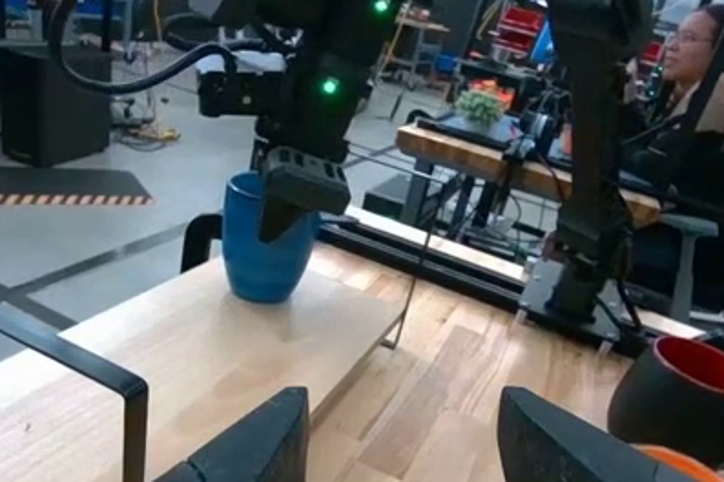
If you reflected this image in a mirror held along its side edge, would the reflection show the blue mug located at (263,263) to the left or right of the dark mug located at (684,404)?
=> right
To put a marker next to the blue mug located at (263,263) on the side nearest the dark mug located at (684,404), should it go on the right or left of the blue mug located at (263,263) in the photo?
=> right
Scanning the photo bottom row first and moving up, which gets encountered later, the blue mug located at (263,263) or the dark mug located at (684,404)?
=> the blue mug
